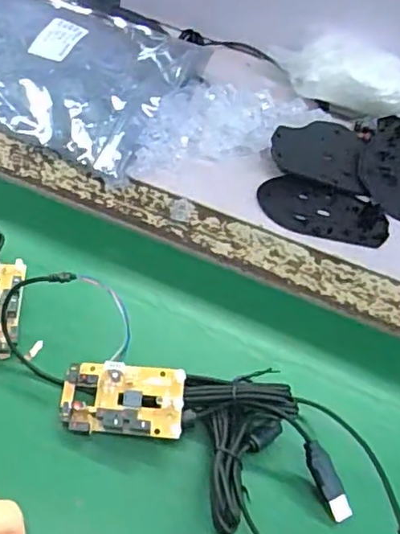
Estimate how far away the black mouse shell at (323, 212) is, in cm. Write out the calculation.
Opposite edges: (256, 192), (388, 232)
Physical span ≈ 12.0 cm
Span in the image = √((388 - 256)² + (232 - 192)²) = 138 px
Focal length ≈ 590 px
Depth = focal length × physical span / span in the image = 590 × 12.0 / 138 = 51.3 cm
